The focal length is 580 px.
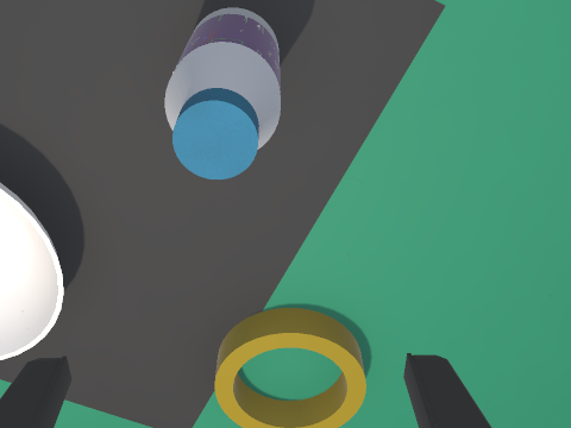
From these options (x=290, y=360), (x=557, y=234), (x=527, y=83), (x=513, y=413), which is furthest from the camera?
(x=513, y=413)

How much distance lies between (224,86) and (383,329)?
240 mm

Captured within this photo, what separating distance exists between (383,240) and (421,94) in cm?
9.3

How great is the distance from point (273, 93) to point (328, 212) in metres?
0.13

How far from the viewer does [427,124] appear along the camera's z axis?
31.8 centimetres

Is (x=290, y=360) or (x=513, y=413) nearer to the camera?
(x=290, y=360)

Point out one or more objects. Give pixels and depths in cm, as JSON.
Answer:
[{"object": "bottle", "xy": [225, 94], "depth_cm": 20.0}]

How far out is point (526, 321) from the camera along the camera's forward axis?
390 millimetres

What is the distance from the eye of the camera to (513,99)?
0.31m

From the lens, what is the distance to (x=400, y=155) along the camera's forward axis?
327 mm

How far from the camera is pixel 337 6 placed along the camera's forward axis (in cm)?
28.5

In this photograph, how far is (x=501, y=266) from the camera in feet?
1.21

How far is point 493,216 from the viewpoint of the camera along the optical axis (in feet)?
1.14

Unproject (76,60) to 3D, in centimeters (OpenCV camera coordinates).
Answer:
(-10.8, -8.0, 29.5)

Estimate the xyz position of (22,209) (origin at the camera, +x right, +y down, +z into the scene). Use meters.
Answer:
(-0.138, -0.002, 0.296)

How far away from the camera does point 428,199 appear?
34.1cm

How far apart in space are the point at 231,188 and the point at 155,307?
104 millimetres
